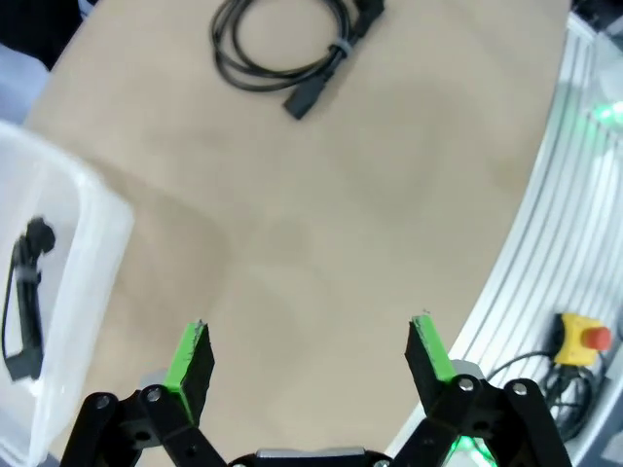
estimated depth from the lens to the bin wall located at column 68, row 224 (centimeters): 33.0
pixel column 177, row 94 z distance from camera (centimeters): 34.3
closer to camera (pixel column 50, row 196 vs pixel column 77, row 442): pixel column 77, row 442
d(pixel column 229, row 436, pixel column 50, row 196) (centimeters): 34.1
